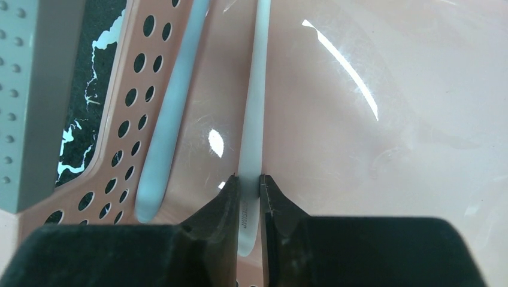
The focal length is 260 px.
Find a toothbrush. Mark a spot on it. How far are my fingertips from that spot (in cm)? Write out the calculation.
Where the fingertips would meet: at (240, 176), depth ≈ 14.9 cm
Toothbrush: at (156, 171), depth ≈ 14.6 cm
Forward = object depth - fingertip depth = 14.6 - 14.9 = -0.3 cm
Right of the fingertips ≈ -4.8 cm
Down from the fingertips ≈ -0.3 cm
Distance = √(forward² + right² + down²) = √((-0.3)² + (-4.8)² + (-0.3)²) = 4.8 cm
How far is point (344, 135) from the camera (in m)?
0.143
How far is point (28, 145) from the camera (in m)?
0.069
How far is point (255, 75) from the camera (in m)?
0.136
